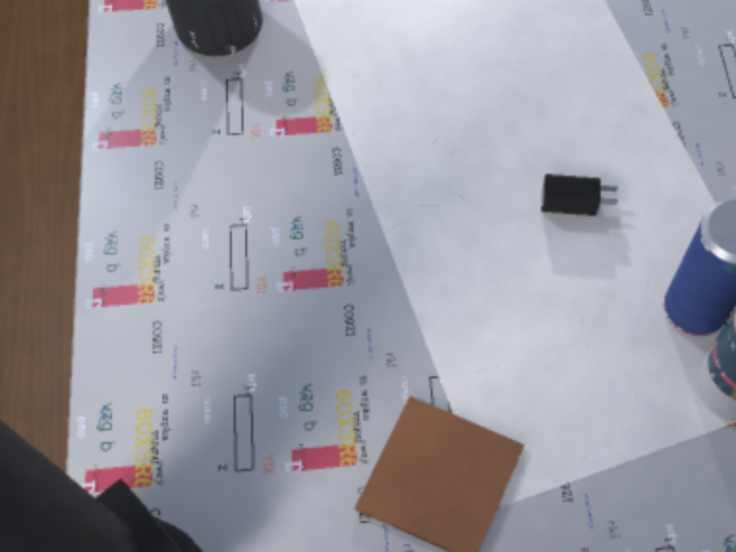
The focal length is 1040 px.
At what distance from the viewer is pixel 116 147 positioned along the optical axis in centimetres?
92.4

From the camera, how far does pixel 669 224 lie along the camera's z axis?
866mm

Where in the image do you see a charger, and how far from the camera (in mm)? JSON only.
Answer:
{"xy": [574, 195], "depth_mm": 852}

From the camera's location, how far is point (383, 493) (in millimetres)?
766

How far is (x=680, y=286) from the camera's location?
776 millimetres

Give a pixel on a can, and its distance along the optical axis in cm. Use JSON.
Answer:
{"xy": [719, 267], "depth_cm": 71.4}

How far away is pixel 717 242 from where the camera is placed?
706 millimetres

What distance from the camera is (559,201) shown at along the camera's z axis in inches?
33.65

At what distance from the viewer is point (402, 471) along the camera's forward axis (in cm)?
77.2

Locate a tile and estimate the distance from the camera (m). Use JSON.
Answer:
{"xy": [441, 479], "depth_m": 0.768}

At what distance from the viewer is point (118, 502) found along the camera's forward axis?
2.103ft
